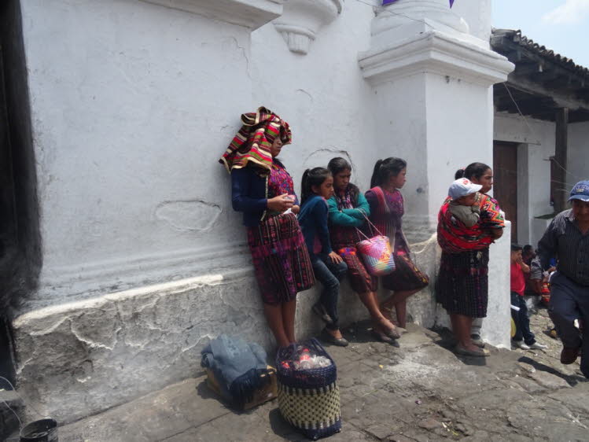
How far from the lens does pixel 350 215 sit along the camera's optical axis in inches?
136

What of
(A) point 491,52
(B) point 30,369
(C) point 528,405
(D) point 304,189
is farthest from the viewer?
(A) point 491,52

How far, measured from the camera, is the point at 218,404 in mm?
2422

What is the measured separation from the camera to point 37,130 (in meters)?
2.23

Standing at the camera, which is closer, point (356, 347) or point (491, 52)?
point (356, 347)

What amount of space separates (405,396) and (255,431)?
1.01 metres

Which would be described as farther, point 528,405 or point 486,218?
point 486,218

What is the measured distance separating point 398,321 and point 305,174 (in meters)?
1.63

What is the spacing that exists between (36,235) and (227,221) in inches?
45.1

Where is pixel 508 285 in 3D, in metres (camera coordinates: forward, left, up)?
(5.03, -2.51, -0.76)

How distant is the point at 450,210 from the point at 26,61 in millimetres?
3007

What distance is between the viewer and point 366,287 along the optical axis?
346cm

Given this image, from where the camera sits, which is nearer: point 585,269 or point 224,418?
point 224,418

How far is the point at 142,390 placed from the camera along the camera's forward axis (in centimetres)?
247

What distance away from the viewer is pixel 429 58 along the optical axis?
4.18 m

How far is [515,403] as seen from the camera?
2.69 m

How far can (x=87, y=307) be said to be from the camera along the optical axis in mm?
2274

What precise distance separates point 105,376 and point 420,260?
2942mm

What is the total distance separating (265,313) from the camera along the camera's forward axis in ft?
9.69

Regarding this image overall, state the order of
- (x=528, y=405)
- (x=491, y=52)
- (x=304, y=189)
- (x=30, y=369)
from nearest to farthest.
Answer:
1. (x=30, y=369)
2. (x=528, y=405)
3. (x=304, y=189)
4. (x=491, y=52)

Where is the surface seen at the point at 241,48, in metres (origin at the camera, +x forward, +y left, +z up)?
(3.01, 0.37, 1.21)

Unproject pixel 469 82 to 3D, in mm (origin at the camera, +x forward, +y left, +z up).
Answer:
(4776, -1944, 1537)

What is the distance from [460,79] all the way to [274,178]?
2.94 metres
